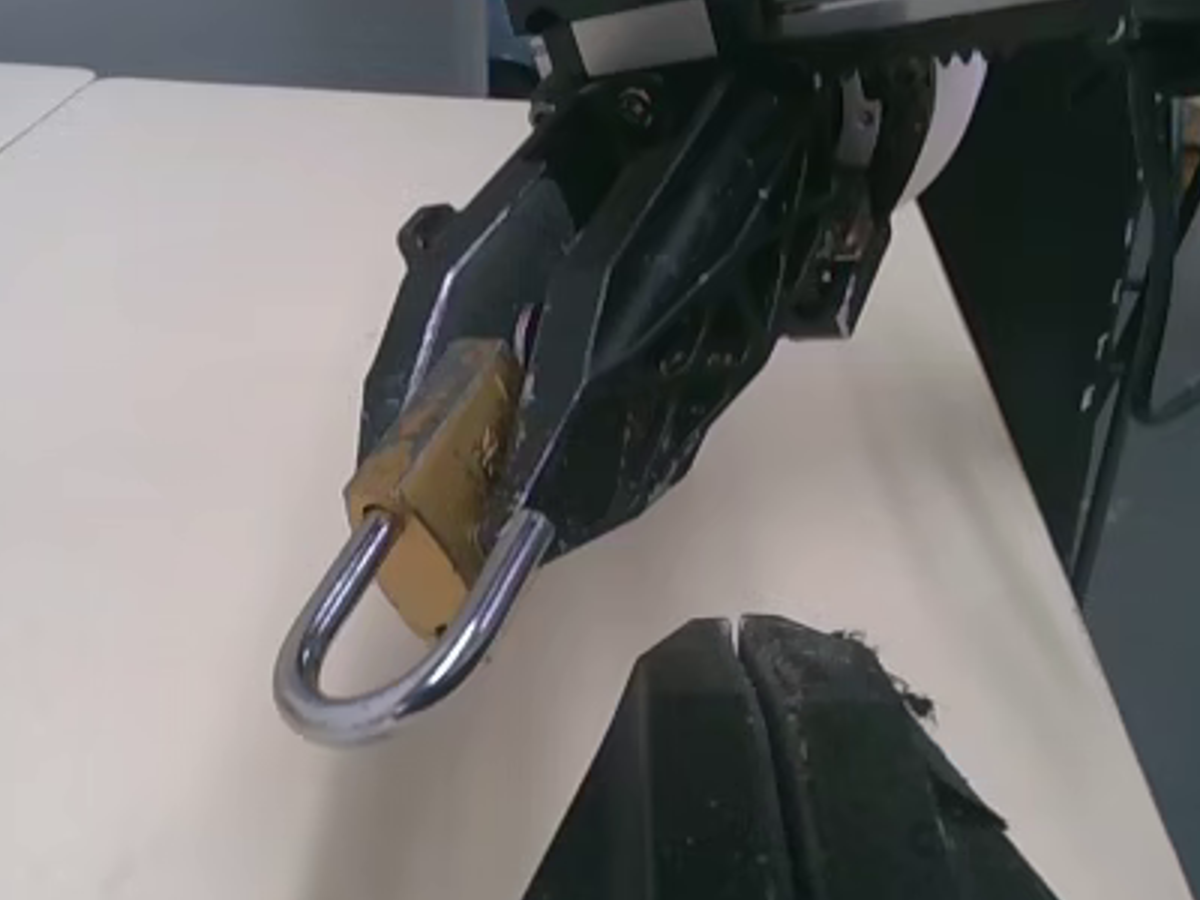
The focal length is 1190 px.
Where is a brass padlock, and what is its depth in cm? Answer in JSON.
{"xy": [430, 475], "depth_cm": 10.3}
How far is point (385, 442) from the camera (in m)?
0.108
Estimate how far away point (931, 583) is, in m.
0.275
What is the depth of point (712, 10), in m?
0.140
